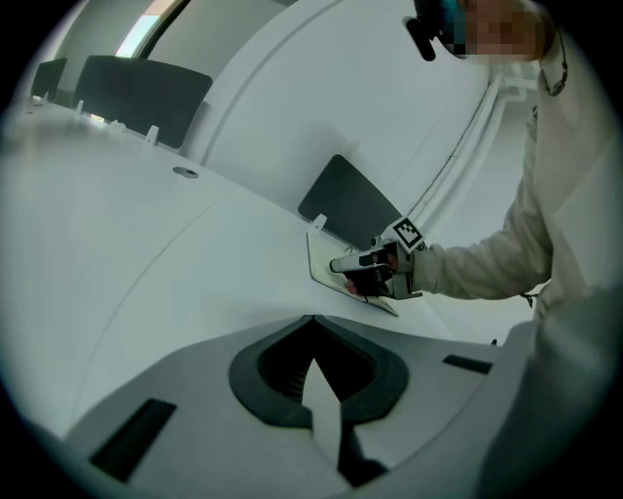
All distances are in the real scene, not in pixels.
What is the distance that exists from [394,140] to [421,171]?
0.254 m

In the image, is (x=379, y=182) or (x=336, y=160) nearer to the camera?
(x=336, y=160)

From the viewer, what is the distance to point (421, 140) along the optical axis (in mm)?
552

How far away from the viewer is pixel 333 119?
0.452 m

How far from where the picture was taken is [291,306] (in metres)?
0.193

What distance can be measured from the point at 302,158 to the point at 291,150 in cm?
5.0

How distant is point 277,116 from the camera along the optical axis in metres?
0.411

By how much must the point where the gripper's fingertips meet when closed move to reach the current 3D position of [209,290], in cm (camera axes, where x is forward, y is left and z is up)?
(2.9, 12.1, 0.5)

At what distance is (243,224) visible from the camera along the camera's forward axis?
0.288 meters

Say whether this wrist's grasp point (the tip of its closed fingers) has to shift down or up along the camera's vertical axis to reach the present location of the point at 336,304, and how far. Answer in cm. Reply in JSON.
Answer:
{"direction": "down", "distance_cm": 5.2}

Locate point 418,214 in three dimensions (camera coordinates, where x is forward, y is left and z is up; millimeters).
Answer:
(726, -603, 182)

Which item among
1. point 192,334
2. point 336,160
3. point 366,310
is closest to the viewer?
point 192,334

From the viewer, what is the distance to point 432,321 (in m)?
0.588

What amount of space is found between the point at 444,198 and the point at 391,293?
95.6 cm

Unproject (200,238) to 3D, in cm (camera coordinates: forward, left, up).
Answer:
(18.6, 16.6, 1.2)

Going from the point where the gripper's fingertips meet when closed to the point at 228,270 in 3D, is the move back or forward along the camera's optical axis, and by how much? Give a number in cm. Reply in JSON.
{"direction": "forward", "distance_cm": 6.8}

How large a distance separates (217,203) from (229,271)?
0.654 ft

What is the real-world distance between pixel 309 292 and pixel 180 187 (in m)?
0.344

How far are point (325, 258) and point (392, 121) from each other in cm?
67.7

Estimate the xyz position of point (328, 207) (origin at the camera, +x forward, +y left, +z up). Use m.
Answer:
(0.523, -0.058, 0.144)

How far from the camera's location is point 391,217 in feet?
1.990

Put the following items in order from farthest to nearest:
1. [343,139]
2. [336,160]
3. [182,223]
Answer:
[343,139] → [336,160] → [182,223]

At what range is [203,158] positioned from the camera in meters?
0.408

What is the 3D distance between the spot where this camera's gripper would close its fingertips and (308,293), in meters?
0.130

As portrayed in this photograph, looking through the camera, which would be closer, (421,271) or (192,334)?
(192,334)

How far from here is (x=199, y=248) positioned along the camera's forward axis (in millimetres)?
173

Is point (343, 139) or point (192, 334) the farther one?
point (343, 139)
